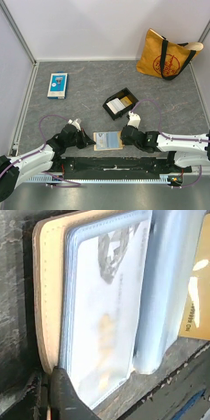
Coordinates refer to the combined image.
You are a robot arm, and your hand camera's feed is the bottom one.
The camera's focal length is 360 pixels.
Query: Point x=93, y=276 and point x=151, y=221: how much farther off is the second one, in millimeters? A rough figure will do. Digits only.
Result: 33
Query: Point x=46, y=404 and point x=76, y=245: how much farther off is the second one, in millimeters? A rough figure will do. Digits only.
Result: 20
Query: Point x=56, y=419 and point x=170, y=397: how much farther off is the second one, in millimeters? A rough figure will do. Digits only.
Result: 226
